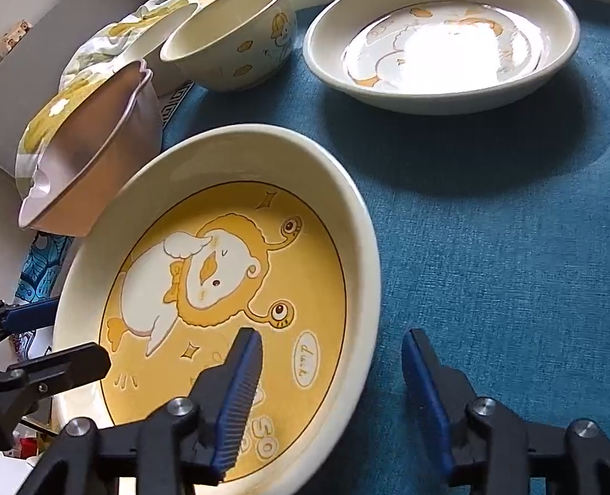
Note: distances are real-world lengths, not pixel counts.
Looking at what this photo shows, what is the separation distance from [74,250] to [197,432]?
220 millimetres

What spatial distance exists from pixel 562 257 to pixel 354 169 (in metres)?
0.10

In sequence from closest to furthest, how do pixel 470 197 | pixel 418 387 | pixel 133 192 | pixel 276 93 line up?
pixel 418 387 → pixel 470 197 → pixel 133 192 → pixel 276 93

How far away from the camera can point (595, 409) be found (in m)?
0.07

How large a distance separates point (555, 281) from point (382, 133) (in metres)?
0.10

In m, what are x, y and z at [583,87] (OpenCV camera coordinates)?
(0.133, -0.079, 0.121)

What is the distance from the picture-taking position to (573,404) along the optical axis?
8.0cm

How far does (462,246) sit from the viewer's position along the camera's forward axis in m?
0.12

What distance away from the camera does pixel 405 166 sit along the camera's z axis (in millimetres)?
145

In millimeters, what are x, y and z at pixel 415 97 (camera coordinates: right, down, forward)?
(43, -60, 129)

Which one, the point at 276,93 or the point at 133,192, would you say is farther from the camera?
the point at 276,93

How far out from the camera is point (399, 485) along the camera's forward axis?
0.09 meters

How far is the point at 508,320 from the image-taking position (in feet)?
0.34

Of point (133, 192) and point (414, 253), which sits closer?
point (414, 253)

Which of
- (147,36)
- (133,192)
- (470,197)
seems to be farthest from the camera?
(147,36)

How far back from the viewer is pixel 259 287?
0.14 m

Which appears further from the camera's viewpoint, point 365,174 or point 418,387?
point 365,174

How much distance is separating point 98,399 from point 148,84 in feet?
0.62

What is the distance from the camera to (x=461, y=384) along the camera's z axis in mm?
80

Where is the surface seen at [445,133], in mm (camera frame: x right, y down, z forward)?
(61, -51, 144)

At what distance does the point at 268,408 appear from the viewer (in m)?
0.12

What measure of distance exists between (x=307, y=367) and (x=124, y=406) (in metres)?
0.10

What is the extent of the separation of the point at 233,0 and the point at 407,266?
23.8 cm
